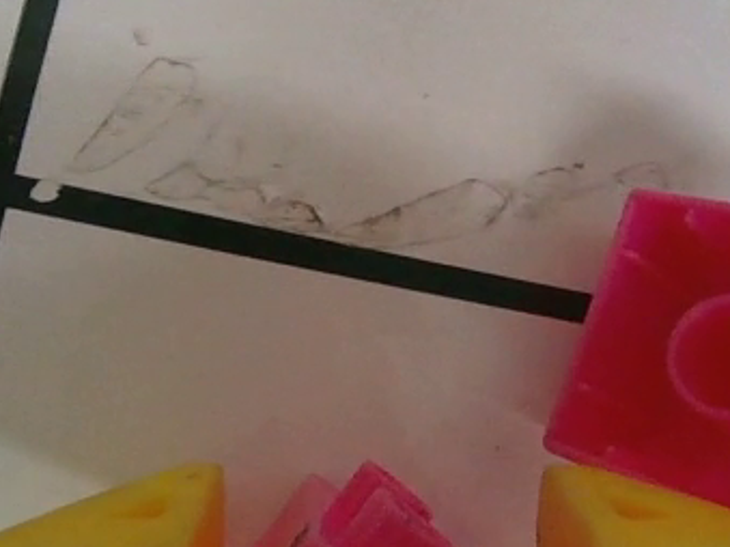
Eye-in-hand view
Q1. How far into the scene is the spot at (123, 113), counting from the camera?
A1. Its depth is about 0.100 metres.

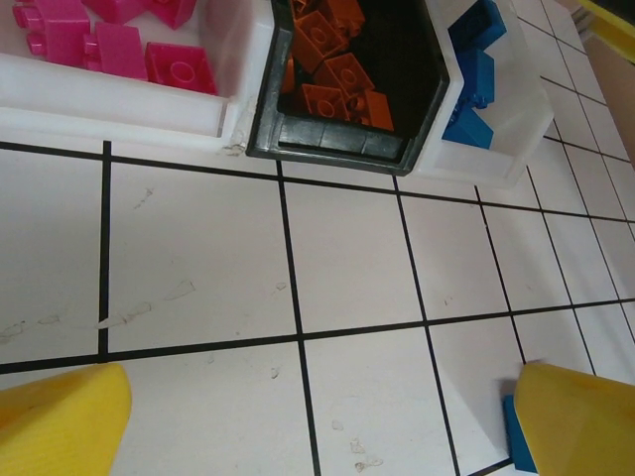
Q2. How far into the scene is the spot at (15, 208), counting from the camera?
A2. Its depth is about 0.175 metres.

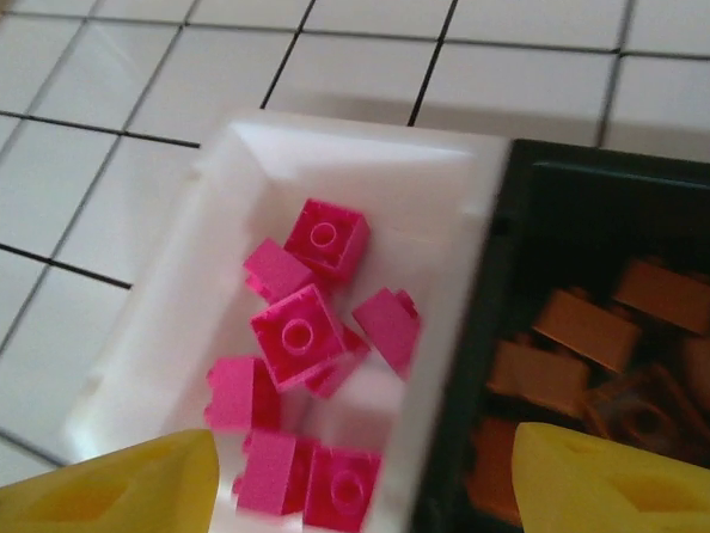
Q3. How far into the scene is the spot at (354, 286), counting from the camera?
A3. Its depth is about 0.238 metres.

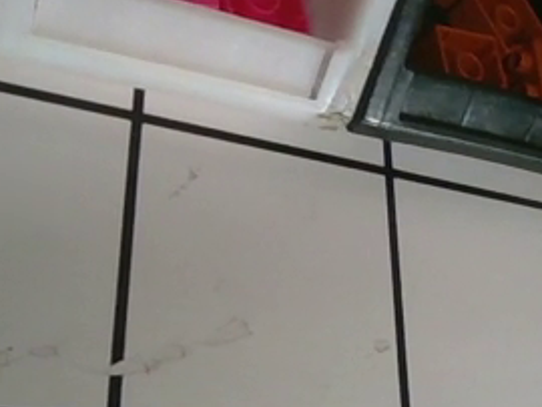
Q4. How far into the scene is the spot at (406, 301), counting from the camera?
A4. Its depth is about 0.289 metres.

